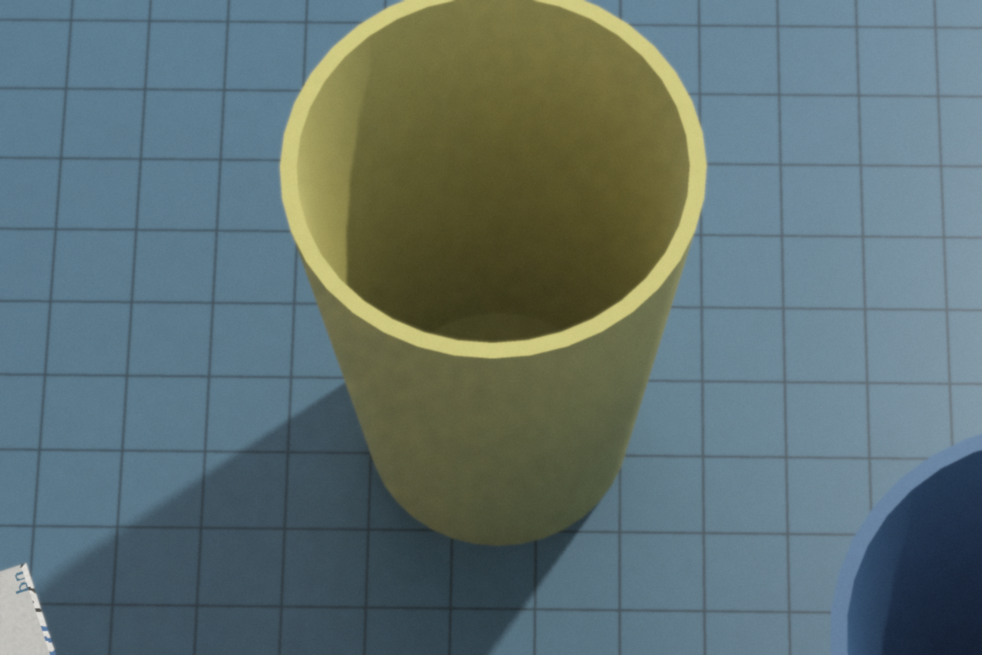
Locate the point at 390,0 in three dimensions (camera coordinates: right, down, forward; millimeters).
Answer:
(-22, -72, 845)

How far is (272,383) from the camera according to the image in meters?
0.81

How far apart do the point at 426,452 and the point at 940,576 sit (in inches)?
3.98

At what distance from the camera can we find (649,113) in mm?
718

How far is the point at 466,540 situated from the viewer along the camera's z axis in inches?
31.01

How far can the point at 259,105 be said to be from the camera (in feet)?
2.74

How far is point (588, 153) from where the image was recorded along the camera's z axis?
29.42 inches

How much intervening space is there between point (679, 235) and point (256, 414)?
0.465 feet

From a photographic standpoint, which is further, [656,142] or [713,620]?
[713,620]

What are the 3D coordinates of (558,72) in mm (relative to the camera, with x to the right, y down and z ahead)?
(13, -48, 730)

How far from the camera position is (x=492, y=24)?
0.72 metres

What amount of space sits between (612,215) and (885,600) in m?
0.10

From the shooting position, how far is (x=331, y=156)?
723mm

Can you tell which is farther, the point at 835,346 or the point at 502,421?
the point at 835,346

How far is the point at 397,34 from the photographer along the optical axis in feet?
2.35

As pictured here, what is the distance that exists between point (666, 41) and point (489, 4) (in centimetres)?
13.0

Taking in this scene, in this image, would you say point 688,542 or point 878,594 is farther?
point 688,542
